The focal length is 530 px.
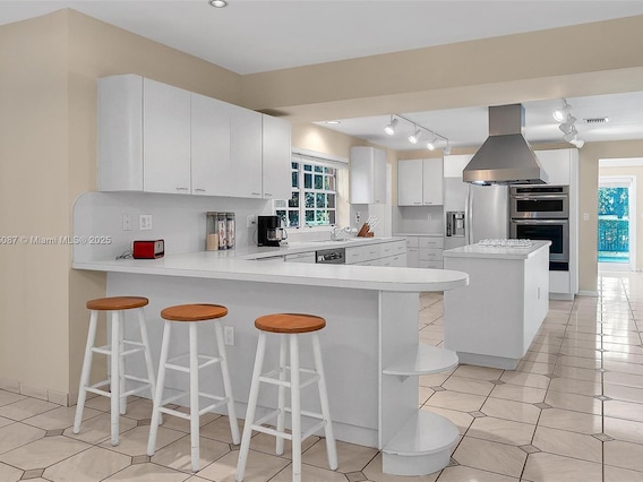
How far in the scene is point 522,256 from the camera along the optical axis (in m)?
4.10

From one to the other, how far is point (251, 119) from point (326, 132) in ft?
8.36

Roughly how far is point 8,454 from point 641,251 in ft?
38.9

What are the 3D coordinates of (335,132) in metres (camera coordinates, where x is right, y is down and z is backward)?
(0.19, -1.46, -7.12)

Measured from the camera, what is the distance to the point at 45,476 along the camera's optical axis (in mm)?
2442

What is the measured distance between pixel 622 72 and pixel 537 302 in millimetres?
2235

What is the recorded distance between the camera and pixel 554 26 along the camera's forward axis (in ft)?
11.7

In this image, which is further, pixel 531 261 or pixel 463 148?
pixel 463 148

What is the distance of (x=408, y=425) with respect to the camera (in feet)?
8.79

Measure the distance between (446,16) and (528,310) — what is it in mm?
2412

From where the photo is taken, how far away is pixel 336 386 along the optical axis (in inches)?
109

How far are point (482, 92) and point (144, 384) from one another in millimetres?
3229

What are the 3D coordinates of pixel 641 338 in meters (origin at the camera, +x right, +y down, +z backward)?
(3.18, 0.97, -5.21)

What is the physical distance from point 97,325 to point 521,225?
6.19 meters

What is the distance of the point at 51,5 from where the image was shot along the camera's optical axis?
3.27 metres

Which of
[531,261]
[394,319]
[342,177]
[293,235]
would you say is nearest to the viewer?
[394,319]

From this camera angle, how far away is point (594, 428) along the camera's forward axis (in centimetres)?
299

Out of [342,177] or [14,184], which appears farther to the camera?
[342,177]

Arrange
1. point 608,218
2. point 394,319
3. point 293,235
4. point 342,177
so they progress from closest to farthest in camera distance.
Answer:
1. point 394,319
2. point 293,235
3. point 342,177
4. point 608,218

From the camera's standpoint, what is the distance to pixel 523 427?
300 centimetres

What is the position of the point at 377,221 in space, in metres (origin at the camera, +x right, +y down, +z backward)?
(0.84, -0.30, -7.95)

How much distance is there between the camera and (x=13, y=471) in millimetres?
2503

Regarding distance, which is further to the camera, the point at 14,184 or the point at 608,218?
the point at 608,218
